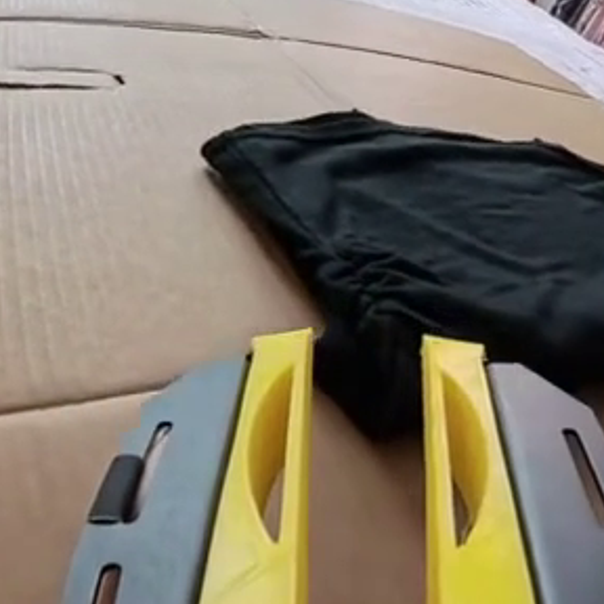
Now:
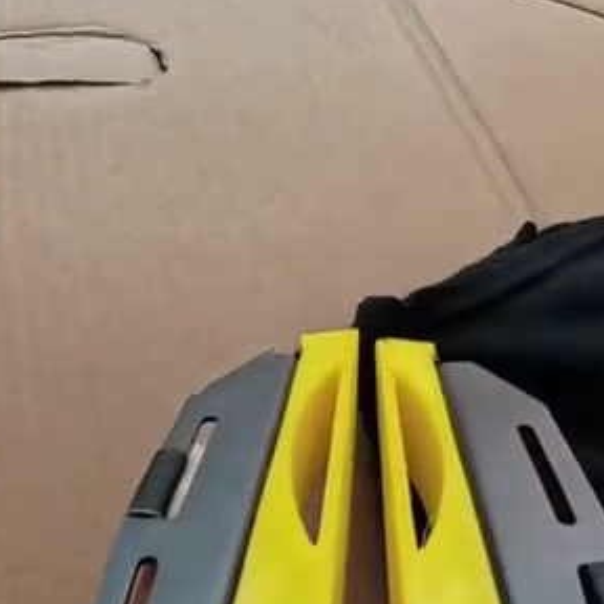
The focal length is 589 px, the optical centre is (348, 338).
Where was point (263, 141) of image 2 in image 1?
[191, 113]
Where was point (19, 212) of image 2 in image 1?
[37, 134]
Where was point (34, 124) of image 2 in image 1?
[45, 103]
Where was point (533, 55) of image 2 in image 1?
[396, 84]
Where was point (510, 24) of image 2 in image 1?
[378, 70]
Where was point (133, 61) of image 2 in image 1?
[106, 81]
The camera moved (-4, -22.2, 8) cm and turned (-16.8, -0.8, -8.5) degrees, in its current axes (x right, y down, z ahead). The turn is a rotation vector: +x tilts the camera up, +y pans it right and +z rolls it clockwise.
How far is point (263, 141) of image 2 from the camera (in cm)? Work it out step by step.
In image 1: (191, 113)
Lens distortion: too large to triangulate
Depth by eye ≈ 30.5 cm
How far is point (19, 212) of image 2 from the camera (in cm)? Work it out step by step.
In image 1: (37, 134)
Lens distortion: too large to triangulate
Depth by eye ≈ 23.4 cm
